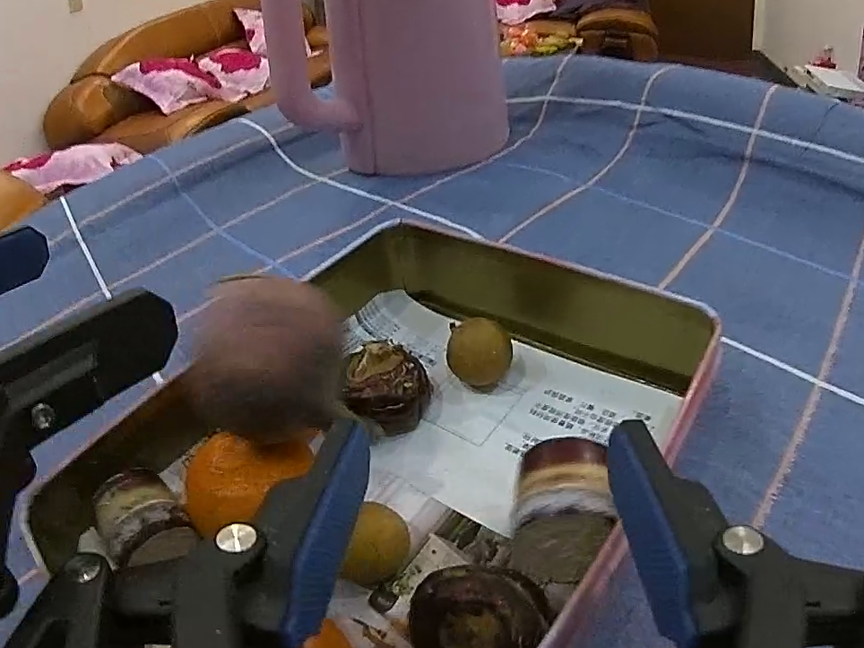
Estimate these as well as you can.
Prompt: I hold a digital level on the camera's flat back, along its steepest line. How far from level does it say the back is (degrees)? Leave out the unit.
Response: 51

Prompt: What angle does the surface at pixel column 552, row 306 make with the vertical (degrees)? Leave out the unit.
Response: 4

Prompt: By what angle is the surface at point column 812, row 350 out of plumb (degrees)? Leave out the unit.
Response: 90

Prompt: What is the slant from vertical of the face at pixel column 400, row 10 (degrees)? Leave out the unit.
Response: 1

